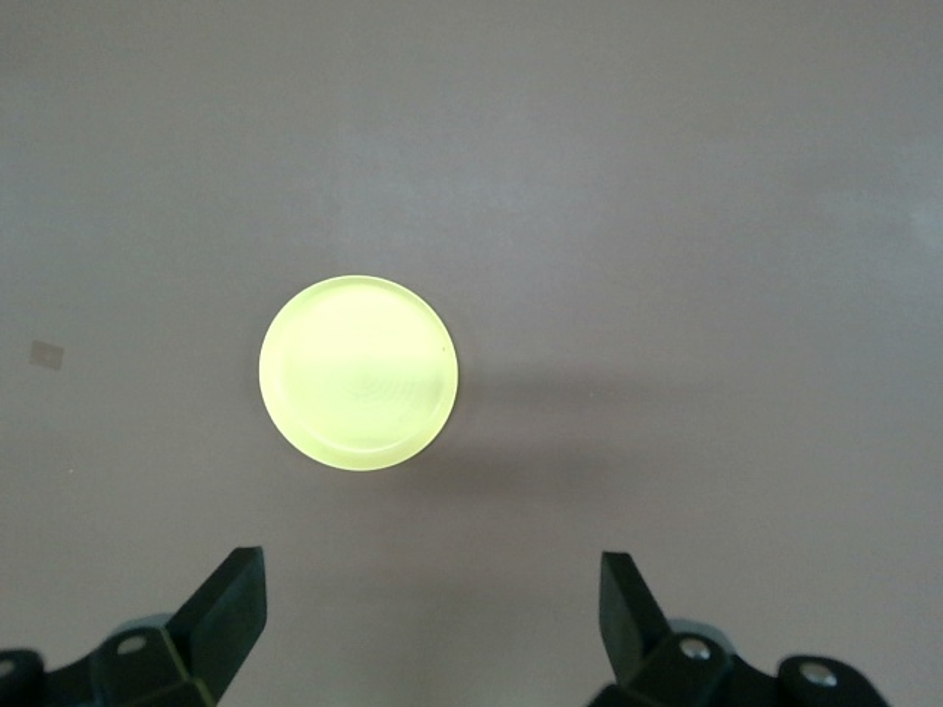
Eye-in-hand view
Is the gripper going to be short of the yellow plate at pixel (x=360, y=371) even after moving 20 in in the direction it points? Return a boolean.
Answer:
False
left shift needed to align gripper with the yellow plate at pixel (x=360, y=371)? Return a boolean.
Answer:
True
